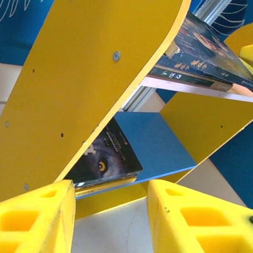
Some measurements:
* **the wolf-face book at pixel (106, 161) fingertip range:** 38.0 centimeters.
